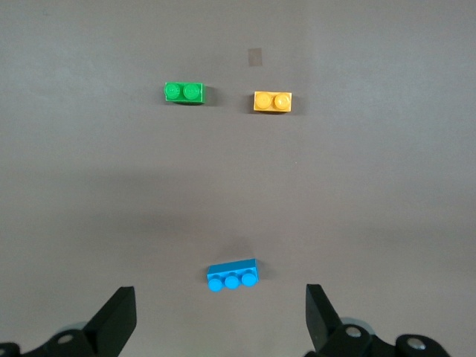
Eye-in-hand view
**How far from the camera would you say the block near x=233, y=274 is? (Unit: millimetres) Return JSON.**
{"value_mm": 542}

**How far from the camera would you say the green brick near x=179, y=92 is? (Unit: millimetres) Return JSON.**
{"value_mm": 477}

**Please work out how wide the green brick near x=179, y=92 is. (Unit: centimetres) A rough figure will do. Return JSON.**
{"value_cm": 3}

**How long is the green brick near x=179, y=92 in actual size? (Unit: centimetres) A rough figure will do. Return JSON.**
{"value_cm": 7}

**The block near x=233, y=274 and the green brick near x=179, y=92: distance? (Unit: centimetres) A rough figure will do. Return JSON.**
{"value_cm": 34}

